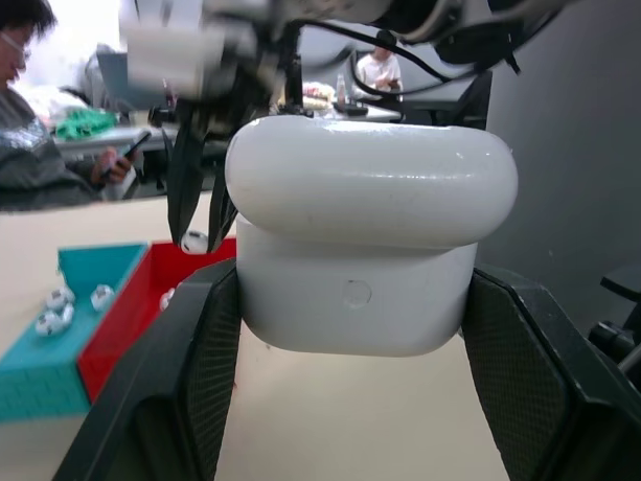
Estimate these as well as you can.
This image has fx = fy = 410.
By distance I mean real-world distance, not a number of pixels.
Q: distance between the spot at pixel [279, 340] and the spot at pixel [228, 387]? approx. 1.4 cm
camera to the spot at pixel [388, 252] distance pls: approx. 8.0 cm
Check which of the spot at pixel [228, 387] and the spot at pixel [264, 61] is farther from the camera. the spot at pixel [264, 61]
